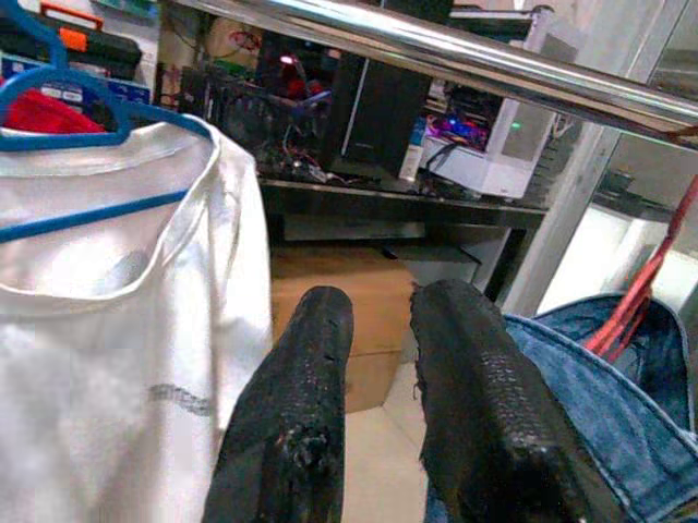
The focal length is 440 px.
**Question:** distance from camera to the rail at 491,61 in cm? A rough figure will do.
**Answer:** Approximately 20cm.

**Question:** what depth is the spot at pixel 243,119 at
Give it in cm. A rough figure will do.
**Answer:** Approximately 96cm.

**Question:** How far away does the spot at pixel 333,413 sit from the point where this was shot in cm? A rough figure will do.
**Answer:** Approximately 6cm.

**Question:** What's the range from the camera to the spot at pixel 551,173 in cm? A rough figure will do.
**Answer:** Approximately 125cm.

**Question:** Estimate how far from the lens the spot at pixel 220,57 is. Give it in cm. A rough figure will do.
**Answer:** Approximately 114cm.

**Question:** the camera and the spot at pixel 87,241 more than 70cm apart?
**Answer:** No.

